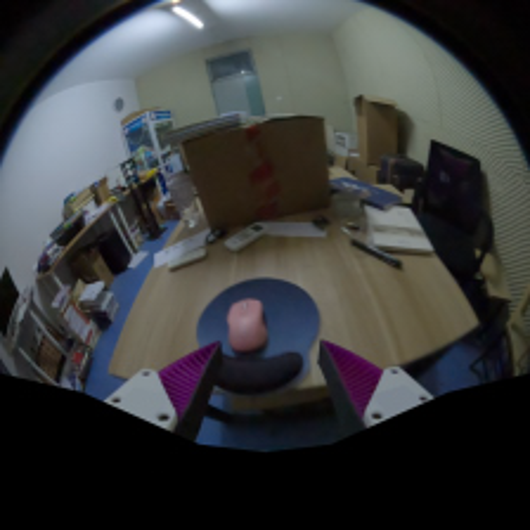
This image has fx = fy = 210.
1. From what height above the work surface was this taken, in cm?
31.1 centimetres
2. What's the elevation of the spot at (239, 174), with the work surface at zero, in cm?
16.7 centimetres
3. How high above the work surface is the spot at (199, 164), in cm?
22.9 centimetres
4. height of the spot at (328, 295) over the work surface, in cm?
0.0 centimetres
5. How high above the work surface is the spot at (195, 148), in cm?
28.1 centimetres
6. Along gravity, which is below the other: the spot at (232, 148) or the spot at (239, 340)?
the spot at (239, 340)
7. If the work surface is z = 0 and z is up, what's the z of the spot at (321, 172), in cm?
12.5 centimetres
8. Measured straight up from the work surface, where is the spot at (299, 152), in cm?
20.1 centimetres
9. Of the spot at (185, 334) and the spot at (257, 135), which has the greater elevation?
the spot at (257, 135)
